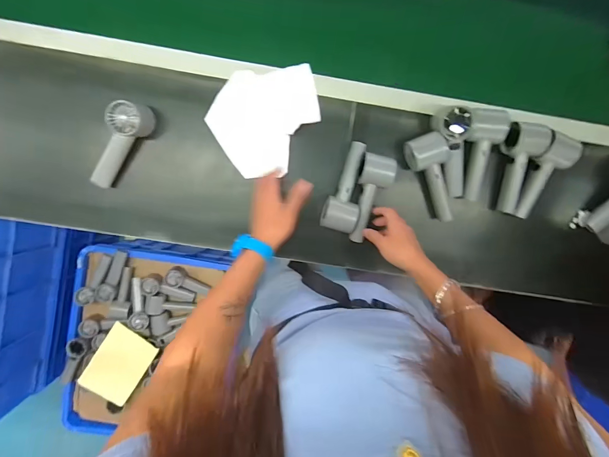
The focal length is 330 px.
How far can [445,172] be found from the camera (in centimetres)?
59.8

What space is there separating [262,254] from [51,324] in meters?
0.942

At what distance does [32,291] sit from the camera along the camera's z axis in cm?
92.3

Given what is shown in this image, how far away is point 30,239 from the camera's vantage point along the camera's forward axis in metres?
0.886

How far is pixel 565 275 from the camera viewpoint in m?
0.807

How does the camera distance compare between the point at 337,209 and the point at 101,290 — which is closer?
the point at 337,209

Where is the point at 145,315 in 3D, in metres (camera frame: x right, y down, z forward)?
(-0.474, 0.257, 0.990)

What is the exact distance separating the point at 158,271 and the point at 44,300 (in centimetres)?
32.2

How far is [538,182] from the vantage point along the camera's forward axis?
58.7 centimetres

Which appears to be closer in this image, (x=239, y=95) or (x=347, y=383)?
(x=347, y=383)

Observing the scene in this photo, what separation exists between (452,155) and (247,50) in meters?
0.543

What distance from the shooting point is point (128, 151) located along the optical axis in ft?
1.919

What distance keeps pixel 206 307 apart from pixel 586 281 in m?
0.850

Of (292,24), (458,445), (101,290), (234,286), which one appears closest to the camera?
(458,445)

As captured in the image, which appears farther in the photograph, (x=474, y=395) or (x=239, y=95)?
(x=239, y=95)

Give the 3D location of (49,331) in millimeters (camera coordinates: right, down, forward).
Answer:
(-785, 318, 1024)

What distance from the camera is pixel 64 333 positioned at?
3.552ft

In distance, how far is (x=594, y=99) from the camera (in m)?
0.641

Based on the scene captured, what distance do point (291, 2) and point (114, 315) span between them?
98.0 centimetres

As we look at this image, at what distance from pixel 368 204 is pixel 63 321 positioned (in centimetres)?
107.0

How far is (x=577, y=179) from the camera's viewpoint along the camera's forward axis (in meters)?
0.712

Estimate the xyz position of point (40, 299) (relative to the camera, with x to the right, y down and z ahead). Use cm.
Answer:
(-76.0, 20.3, 96.0)

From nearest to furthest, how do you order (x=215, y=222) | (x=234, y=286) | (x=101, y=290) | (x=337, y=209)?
1. (x=234, y=286)
2. (x=337, y=209)
3. (x=215, y=222)
4. (x=101, y=290)
